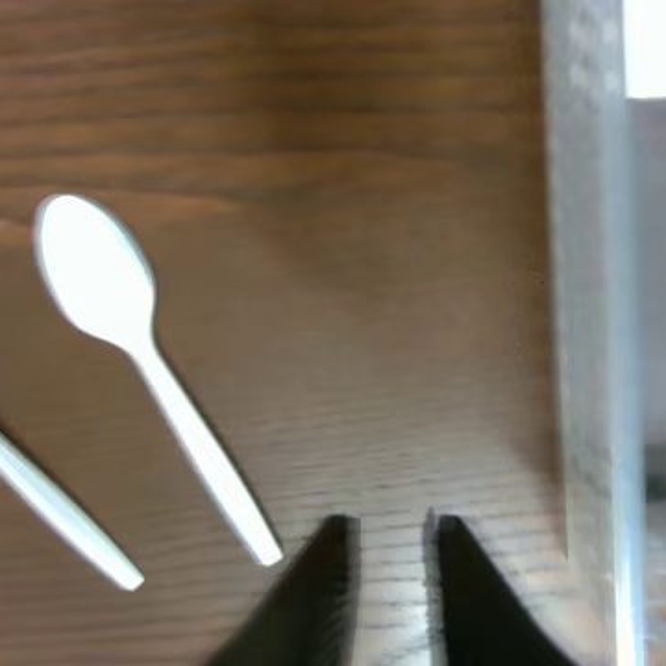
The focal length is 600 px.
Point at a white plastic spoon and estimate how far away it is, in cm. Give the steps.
Position in the image: (95, 269)
Edge pixels: (54, 196), (247, 551)
Apparent size = √((247 - 54)² + (551 - 196)²) = 404 px
True size ≈ 16.0 cm
Depth = focal length · true size / apparent size = 600 · 16.0 / 404 = 23.8 cm
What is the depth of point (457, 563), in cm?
7.4
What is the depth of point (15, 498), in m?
0.24
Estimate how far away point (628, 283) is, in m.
0.24
